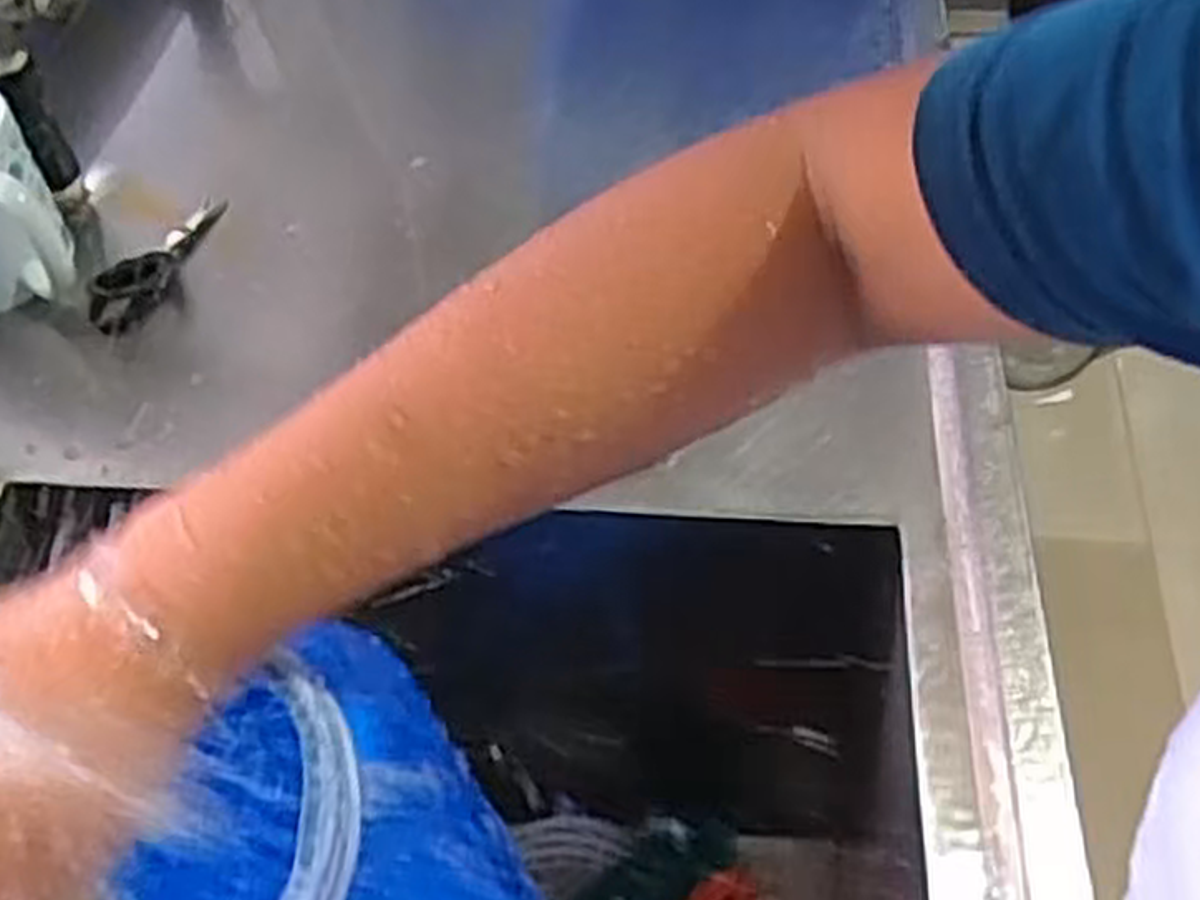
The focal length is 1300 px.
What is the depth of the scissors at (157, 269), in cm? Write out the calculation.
Opposite edges: (88, 294), (228, 207)
Real size across the view: about 9.0 cm
Apparent size = sqrt((228 - 88)^2 + (294 - 207)^2) = 165 px
Depth = focal length * real size / apparent size = 1300 * 9.0 / 165 = 70.9 cm
